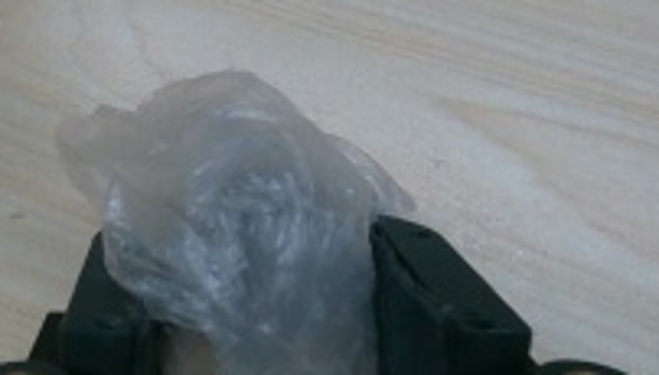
[request] does the spot at (83, 158) sit closer to the lens than the spot at (14, 96) does
Yes or no?
[reply] Yes
[request] Camera-to-spot at (30, 141) range? Answer in a sentence.
[reply] Relative to the camera, the spot at (30, 141) sits at a depth of 0.138 m.
[request] Is the spot at (73, 360) less than 0.035 m from the camera? Yes or no?
[reply] No
